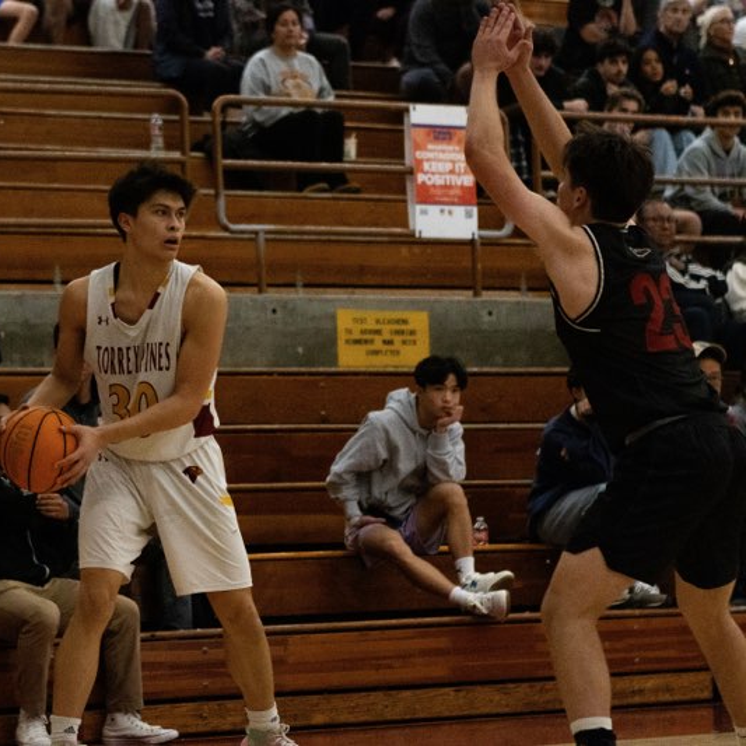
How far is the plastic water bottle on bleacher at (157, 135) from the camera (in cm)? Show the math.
Edges: (157, 113), (157, 152)
Physical span ~ 22.0 cm
Apparent span = 152 - 113 = 39 px
Focal length ~ 3320 px
Depth = focal length * physical span / apparent span = 3320 * 22.0 / 39 = 1872.8 cm
